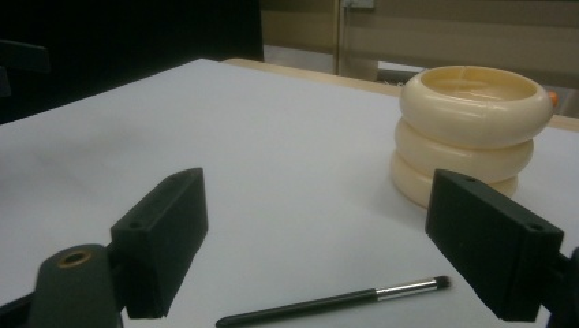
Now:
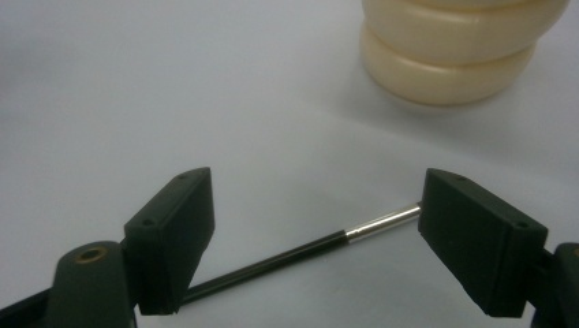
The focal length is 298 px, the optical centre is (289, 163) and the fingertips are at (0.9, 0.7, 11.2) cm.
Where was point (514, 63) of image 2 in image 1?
[505, 188]
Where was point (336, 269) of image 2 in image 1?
[367, 321]
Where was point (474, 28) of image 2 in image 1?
[469, 160]
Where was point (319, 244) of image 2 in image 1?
[350, 297]
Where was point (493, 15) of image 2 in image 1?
[482, 153]
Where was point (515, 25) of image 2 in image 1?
[498, 160]
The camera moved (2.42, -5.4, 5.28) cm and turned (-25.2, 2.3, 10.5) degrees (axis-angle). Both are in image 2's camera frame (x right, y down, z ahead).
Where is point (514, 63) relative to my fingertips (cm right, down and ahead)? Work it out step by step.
Match in image 1: (505, 188)
Lens distortion: small
Without the rotation = (505, 188) rotated by (25.2, -2.3, -10.5) degrees = (495, 11)
Shift in y = 11 - 63 = -52 px
Pixels from centre = 11 - 163 = -152 px
Depth = (focal length * move down - pixels from centre * move ahead) / shift = (298 * (-5.4) - (-152) * 5.28) / (-52) = (-1609.2 - (-802.56)) / (-52) = -806.64 / (-52) = 15.5 cm
Right of the camera = (x - centre x) * depth / focal length = (514 - 289) * 15.5 / 298 = 11.7 cm
Down from the camera = (y - centre y) * depth / focal length = (63 - 163) * 15.5 / 298 = -5.2 cm
Offset = (right, down, depth) - fingertips = (11.7, -5.2, 15.5) - (0.9, 0.7, 11.2) = (10.8, -5.9, 4.3) cm
Between the fingers? no
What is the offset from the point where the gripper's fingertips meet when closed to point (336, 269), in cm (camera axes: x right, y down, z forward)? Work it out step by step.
Match in image 1: (367, 321)
Lens distortion: small
Without the rotation = (367, 321) rotated by (25.2, -2.3, -10.5) degrees = (360, 164)
Shift in y = 164 - 269 = -105 px
Pixels from centre = 164 - 163 = 1 px
Depth = (focal length * move down - pixels from centre * move ahead) / shift = (298 * (-5.4) - 1 * 5.28) / (-105) = (-1609.2 - 5.28) / (-105) = -1614.48 / (-105) = 15.4 cm
Right of the camera = (x - centre x) * depth / focal length = (336 - 289) * 15.4 / 298 = 2.4 cm
Down from the camera = (y - centre y) * depth / focal length = (269 - 163) * 15.4 / 298 = 5.5 cm
Offset = (right, down, depth) - fingertips = (2.4, 5.5, 15.4) - (0.9, 0.7, 11.2) = (1.5, 4.8, 4.2) cm
Between the fingers? no
